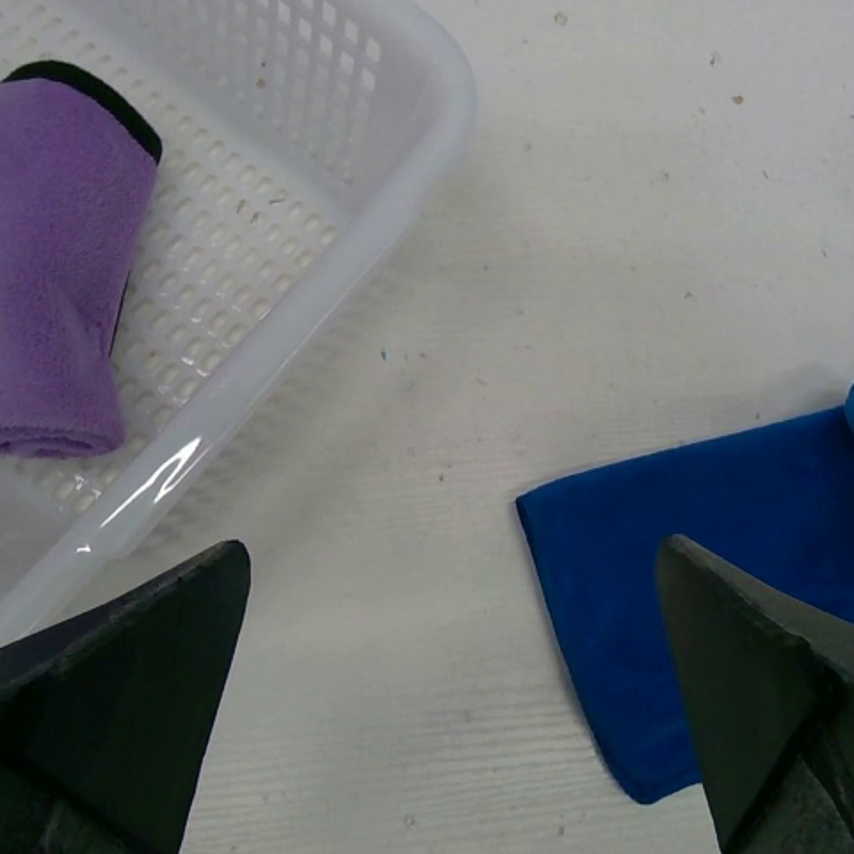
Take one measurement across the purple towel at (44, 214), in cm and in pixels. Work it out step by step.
Real size ~ 14.8 cm
Edges: (24, 456), (58, 63)
Size in the image = sqrt((58 - 24)**2 + (456 - 63)**2) = 394 px
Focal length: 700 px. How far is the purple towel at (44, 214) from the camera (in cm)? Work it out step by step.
Depth = focal length * real size / size in the image = 700 * 14.8 / 394 = 26.3 cm
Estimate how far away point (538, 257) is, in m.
0.34
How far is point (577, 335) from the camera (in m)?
0.34
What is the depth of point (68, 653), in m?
0.09
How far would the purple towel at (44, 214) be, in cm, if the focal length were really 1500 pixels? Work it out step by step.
Depth = focal length * real size / size in the image = 1500 * 14.8 / 394 = 56.3 cm
